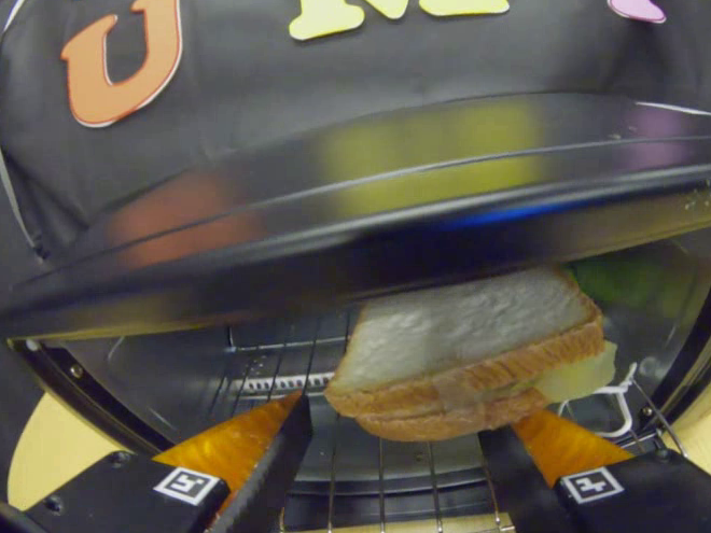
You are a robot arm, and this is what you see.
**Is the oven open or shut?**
Open

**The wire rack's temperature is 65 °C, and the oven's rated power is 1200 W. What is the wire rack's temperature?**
65 °C

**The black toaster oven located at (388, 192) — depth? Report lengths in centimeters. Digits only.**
6.0

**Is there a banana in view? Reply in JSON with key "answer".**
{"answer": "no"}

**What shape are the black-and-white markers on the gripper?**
The markers are square.

